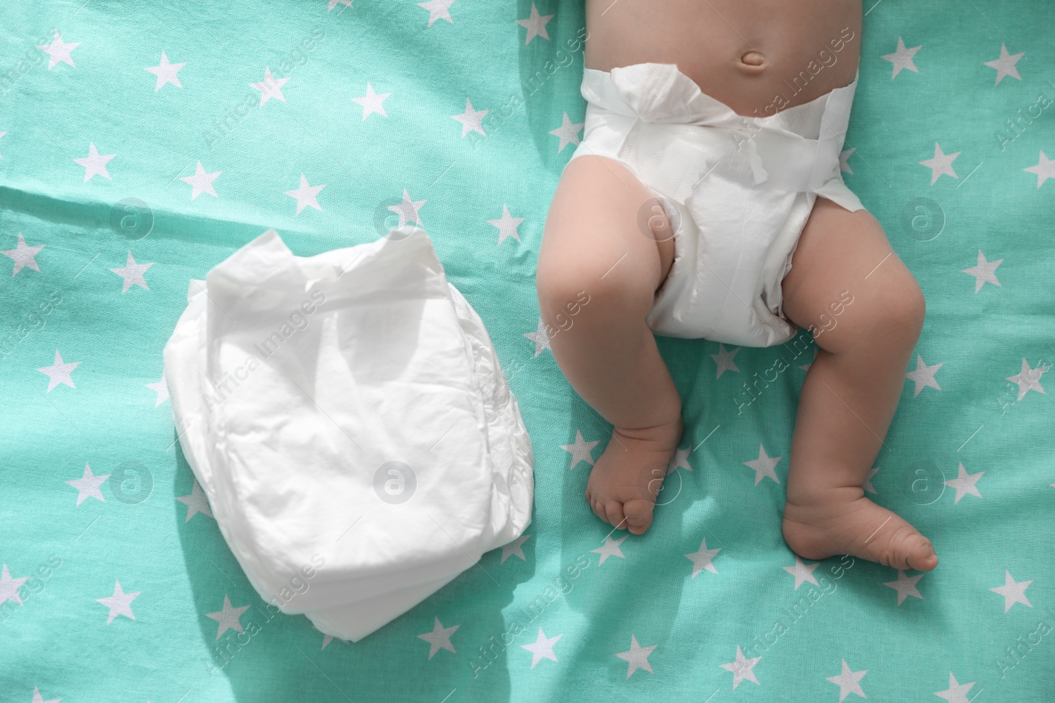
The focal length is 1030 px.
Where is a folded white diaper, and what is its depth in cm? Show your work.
Location: (348, 426)
Endpoints: (260, 236), (427, 593)
Apparent size = sqrt((427 - 260)^2 + (593 - 236)^2) = 394 px
True size ≈ 20.5 cm
Distance from the camera = focal length * true size / apparent size = 1030 * 20.5 / 394 = 53.6 cm
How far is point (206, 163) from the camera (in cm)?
61.0
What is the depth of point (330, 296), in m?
0.55
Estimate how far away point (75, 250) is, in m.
0.59
